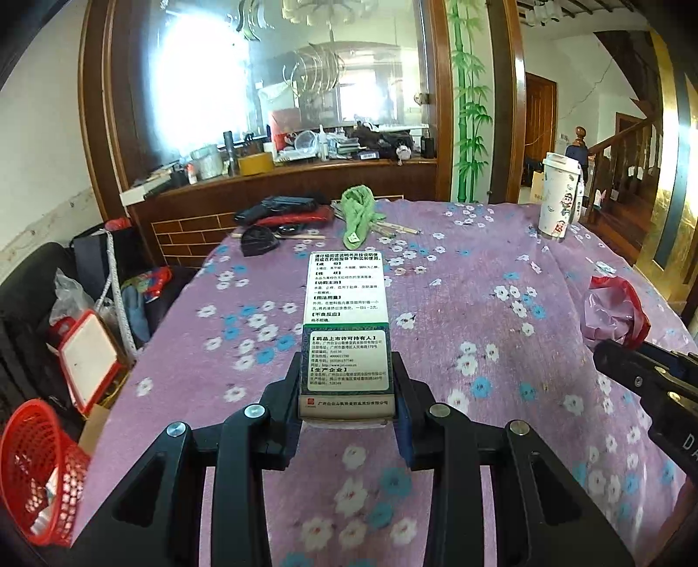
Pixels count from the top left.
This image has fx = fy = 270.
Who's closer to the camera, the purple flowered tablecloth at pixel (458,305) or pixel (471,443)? Pixel (471,443).
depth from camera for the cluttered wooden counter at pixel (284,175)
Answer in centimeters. Roughly 70.0 centimetres.
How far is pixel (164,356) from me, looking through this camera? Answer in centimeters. Roughly 26.3 centimetres.
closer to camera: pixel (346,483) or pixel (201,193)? Pixel (346,483).
